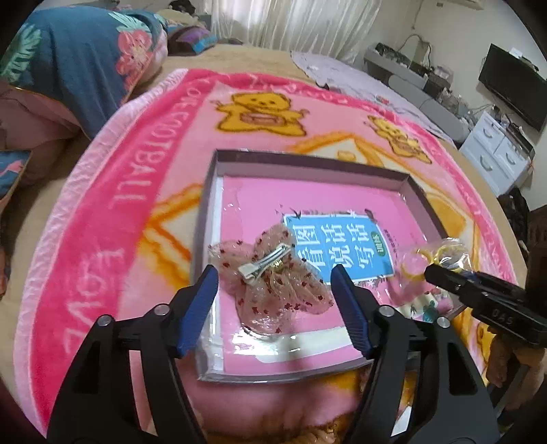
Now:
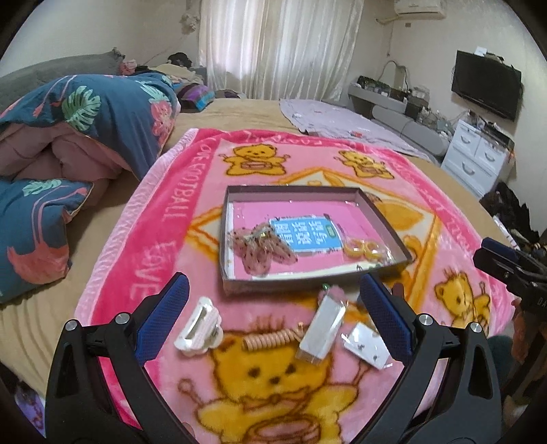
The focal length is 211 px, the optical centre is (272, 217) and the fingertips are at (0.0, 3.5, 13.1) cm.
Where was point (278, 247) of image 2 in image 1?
[303, 288]
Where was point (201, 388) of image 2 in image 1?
out of view
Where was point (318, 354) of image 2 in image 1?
out of view
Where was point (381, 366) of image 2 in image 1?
out of view
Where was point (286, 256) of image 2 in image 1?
[315, 301]
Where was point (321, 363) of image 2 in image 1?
out of view
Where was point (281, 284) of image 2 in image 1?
[306, 372]
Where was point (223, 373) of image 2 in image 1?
out of view
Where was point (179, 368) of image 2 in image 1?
out of view
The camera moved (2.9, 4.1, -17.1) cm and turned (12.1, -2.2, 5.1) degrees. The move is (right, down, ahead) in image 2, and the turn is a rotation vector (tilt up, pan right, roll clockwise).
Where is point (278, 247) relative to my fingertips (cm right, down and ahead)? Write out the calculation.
In image 1: (303, 288)
Lens distortion: small
Without the rotation = (303, 288) rotated by (-12.1, 2.2, -5.1) degrees = (324, 339)
Disparity in y = 339 − 247 = 92 px
Pixels from centre = 339 − 217 = 122 px
Depth = (focal length × move down − pixels from centre × move ahead) ÷ disparity = (211 × 4.1 − 122 × (-17.1)) ÷ 92 = (865.1 − (-2086.2)) ÷ 92 = 2951.3 ÷ 92 = 32.1 cm
Right of the camera = (x − centre x) × depth ÷ focal length = (278 − 272) × 32.1 ÷ 211 = 0.9 cm
Down from the camera = (y − centre y) × depth ÷ focal length = (247 − 217) × 32.1 ÷ 211 = 4.6 cm
Offset = (right, down, depth) − fingertips = (0.9, 4.6, 32.1) − (0.0, 3.5, 13.1) = (0.9, 1.1, 19.0) cm
Between the fingers? no
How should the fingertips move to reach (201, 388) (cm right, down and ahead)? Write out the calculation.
In image 1: out of view, so can't triangulate
Depth ≈ 16.2 cm
Right of the camera ≈ -7.7 cm
Down from the camera ≈ 18.6 cm
Offset = (right, down, depth) − fingertips = (-7.7, 18.6, 16.2) − (0.0, 3.5, 13.1) = (-7.7, 15.1, 3.1) cm
Between the fingers? no
